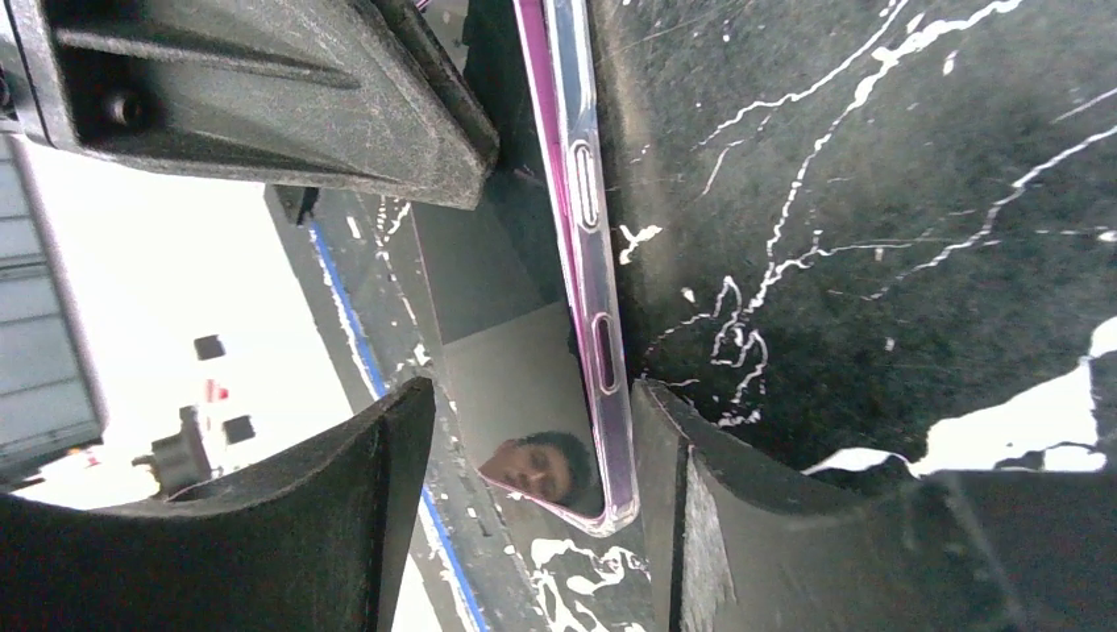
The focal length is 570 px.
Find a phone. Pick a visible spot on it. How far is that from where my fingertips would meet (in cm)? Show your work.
Where the fingertips would meet: at (529, 389), depth ≈ 14.9 cm
Phone: at (518, 256), depth ≈ 16.4 cm
Ahead = object depth - fingertip depth = 16.4 - 14.9 = 1.5 cm
Right of the fingertips ≈ -0.4 cm
Down from the fingertips ≈ -3.6 cm
Straight-line distance = √(ahead² + right² + down²) = √(1.5² + (-0.4)² + (-3.6)²) = 3.9 cm
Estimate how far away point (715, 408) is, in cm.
13.7
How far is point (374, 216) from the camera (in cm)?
25.5
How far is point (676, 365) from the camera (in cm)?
14.3
